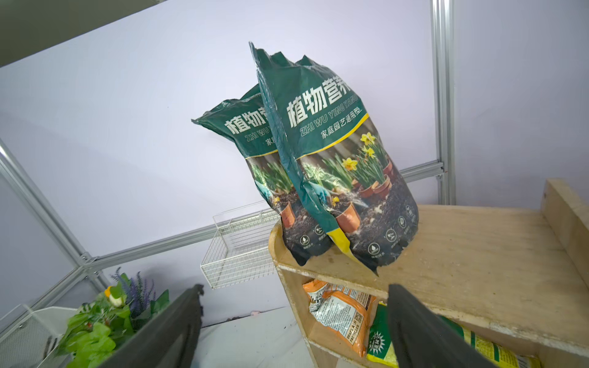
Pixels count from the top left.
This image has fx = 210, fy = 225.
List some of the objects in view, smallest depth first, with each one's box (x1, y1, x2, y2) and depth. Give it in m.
green leafy plant: [323, 154, 353, 190], 0.291 m
green plant soil bag: [250, 43, 418, 273], 0.312 m
green plant soil bag: [192, 85, 333, 266], 0.352 m
green and yellow bag: [367, 302, 541, 368], 0.391 m
orange plastic bag: [303, 280, 376, 357], 0.438 m
green leafy plant: [57, 269, 169, 368], 0.447 m
purple flower: [110, 267, 156, 318], 0.550 m

